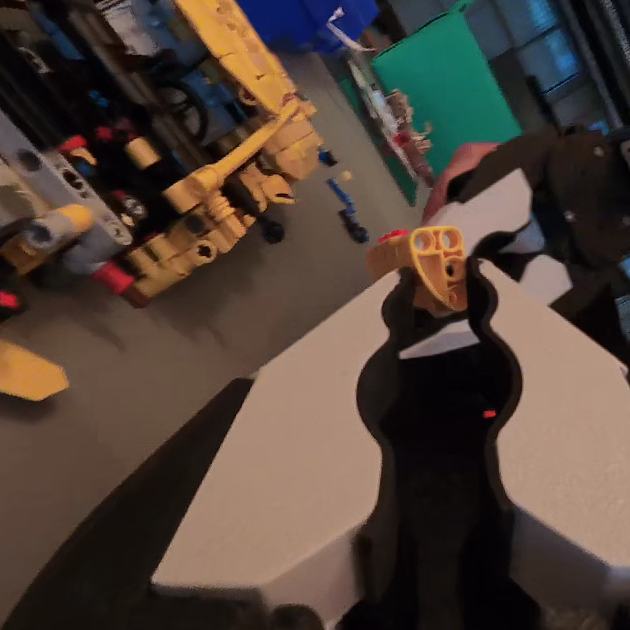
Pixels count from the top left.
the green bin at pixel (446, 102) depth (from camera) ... 1.393 m
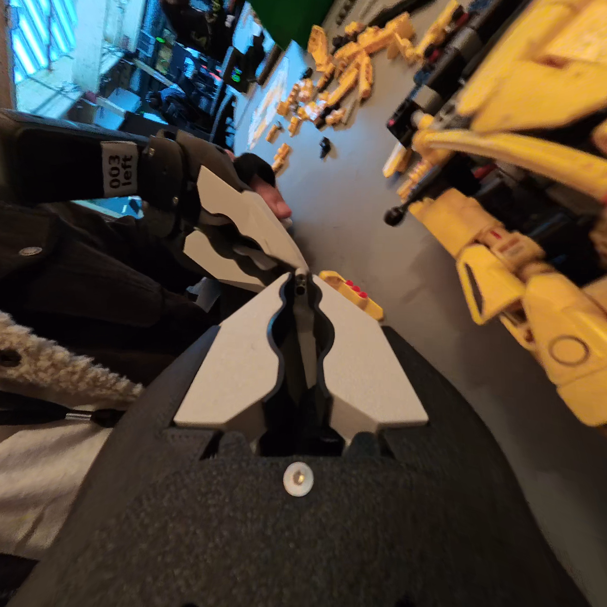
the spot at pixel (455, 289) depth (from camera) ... 0.120 m
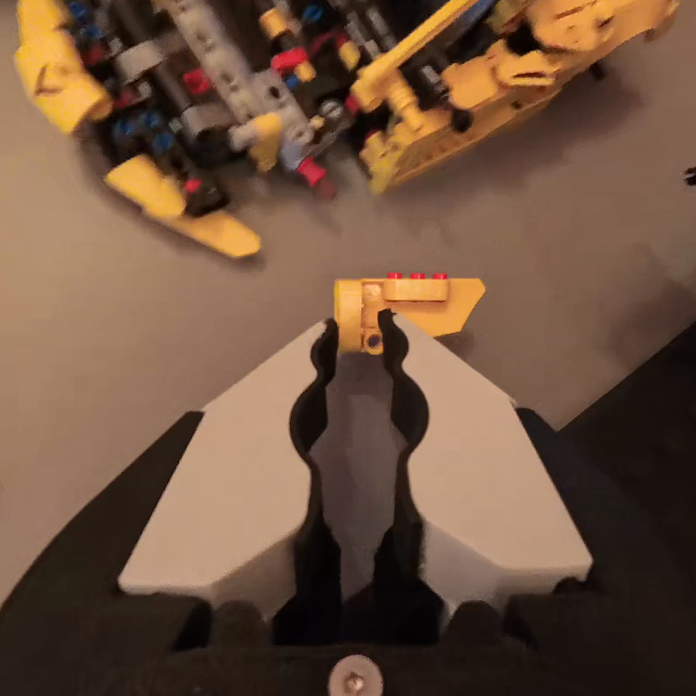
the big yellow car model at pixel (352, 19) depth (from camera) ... 0.154 m
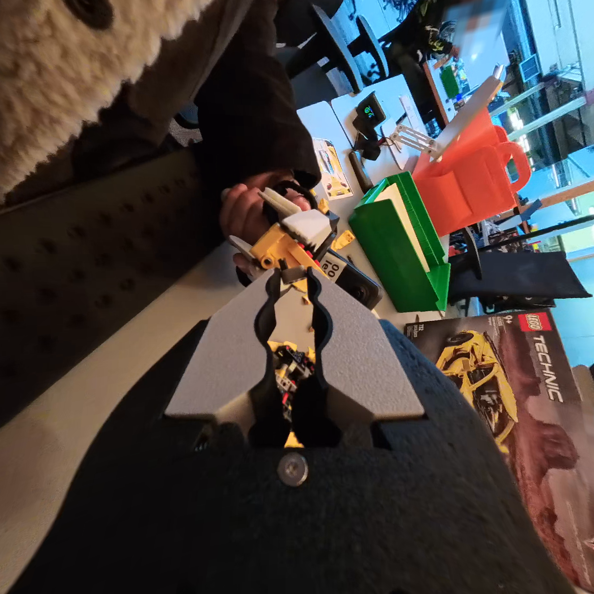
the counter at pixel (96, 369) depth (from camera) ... 0.193 m
